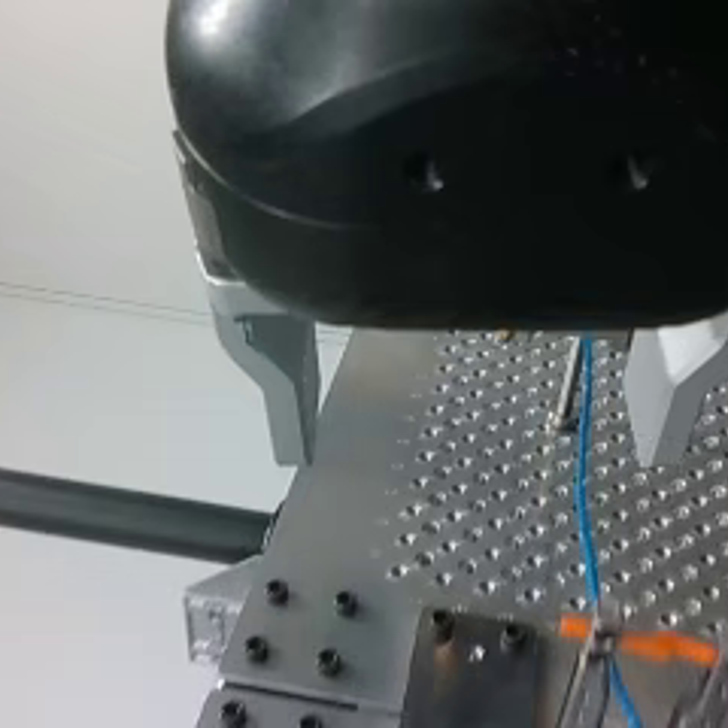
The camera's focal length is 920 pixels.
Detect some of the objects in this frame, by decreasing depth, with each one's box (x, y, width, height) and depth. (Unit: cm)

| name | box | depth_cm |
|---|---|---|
| silver metal rod | [549, 337, 33, 94] | 51.1 |
| black metal plate | [400, 610, 140, 118] | 37.3 |

